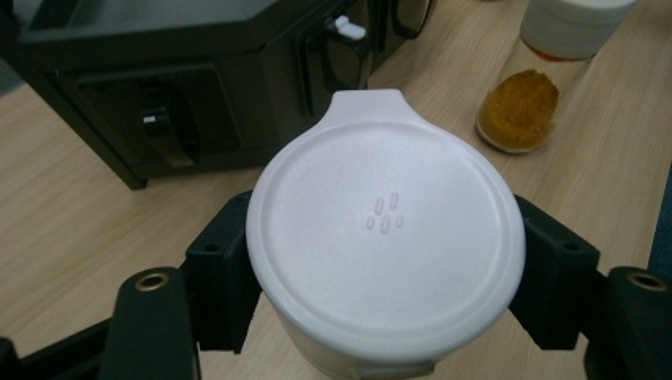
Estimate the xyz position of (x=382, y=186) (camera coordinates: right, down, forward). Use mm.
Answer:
(10, -1, 78)

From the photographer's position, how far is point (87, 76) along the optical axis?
0.236m

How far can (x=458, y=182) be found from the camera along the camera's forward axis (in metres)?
0.078

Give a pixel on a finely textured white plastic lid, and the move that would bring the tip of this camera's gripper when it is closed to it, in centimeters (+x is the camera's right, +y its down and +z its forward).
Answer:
(387,238), offset (0.1, 0.2, -4.3)

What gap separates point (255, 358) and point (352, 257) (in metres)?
0.258

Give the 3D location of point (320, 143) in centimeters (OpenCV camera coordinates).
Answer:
(-0.4, -1.2, 8.4)

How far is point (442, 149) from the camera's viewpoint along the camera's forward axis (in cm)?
8.3

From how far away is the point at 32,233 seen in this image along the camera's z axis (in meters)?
0.351

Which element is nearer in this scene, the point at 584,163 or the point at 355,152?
the point at 355,152

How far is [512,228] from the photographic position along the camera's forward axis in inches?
2.82

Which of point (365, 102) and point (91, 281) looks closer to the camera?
point (365, 102)

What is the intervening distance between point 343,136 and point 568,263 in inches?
2.18

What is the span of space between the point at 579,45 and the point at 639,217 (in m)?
0.205

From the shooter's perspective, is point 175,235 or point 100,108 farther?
point 175,235

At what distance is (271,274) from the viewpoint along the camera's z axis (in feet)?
0.218

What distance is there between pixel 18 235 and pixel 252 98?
0.299m

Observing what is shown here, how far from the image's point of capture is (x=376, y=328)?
6.1 cm

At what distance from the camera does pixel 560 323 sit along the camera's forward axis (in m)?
0.073
